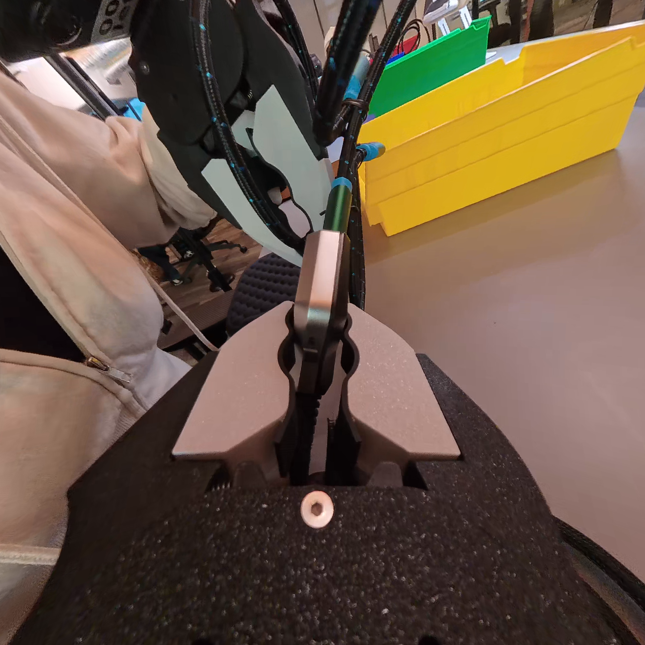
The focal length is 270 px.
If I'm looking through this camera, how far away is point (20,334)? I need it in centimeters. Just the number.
16.8

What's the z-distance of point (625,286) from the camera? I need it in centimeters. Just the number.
18.8

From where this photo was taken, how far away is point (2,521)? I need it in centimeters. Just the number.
13.0

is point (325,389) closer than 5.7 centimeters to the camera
No.

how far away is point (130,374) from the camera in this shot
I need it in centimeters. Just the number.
20.1

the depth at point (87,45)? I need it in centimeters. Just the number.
11.5

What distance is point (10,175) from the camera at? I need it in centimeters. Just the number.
18.9

